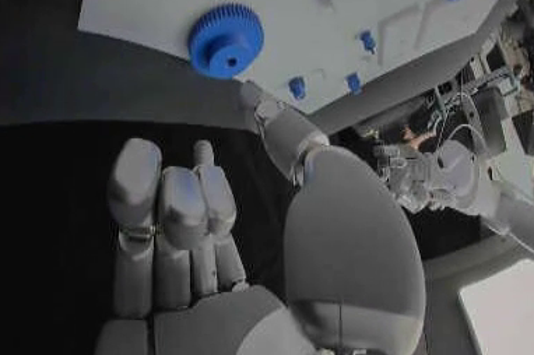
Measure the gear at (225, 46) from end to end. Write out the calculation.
True span ≈ 4.9 cm
Edges: (225, 4), (225, 77)
Span in pixels = 77 - 4 = 73 px
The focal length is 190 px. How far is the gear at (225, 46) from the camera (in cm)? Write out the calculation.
Depth = focal length * true span / span in pixels = 190 * 4.9 / 73 = 12.8 cm
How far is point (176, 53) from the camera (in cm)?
13.4
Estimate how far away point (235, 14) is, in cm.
10.8
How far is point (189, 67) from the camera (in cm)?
16.3
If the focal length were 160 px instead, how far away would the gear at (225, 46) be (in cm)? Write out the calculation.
Depth = focal length * true span / span in pixels = 160 * 4.9 / 73 = 10.7 cm
